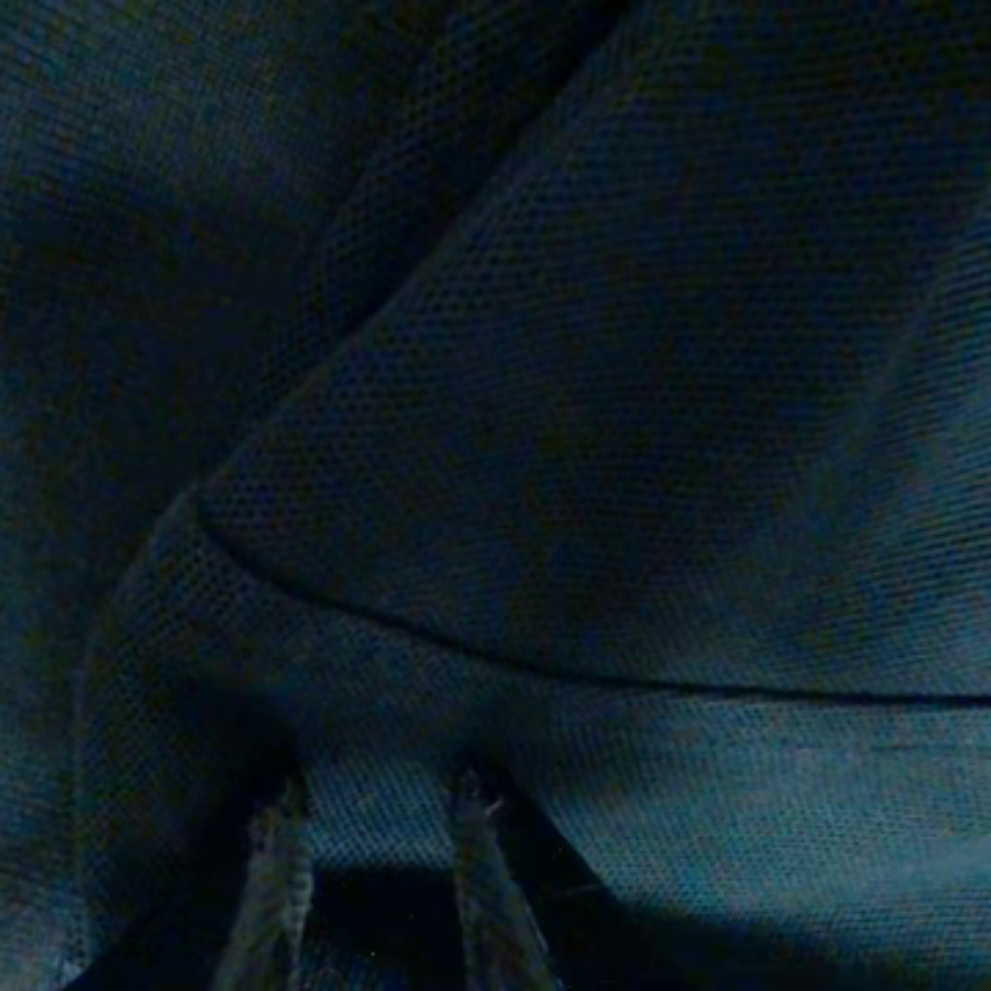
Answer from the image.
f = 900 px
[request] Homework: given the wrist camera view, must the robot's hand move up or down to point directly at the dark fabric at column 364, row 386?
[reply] up
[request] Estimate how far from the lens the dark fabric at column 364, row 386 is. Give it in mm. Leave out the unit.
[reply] 84
